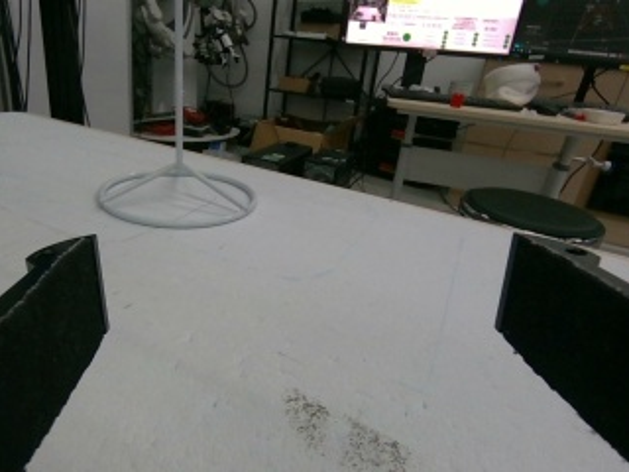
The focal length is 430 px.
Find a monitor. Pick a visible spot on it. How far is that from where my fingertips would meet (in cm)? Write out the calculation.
Where the fingertips would meet: at (288, 260), depth: about 11.2 cm
Monitor: at (433, 22), depth: about 150.3 cm
Ahead = object depth - fingertip depth = 150.3 - 11.2 = 139.1 cm
Right of the fingertips: about 62.3 cm
Down from the fingertips: about -76.0 cm
Distance = sqrt(ahead^2 + right^2 + down^2) = sqrt(139.1^2 + 62.3^2 + (-76.0)^2) = 170.3 cm
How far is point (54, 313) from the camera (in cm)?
6.7
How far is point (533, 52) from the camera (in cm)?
148.3
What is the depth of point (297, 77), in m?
2.868
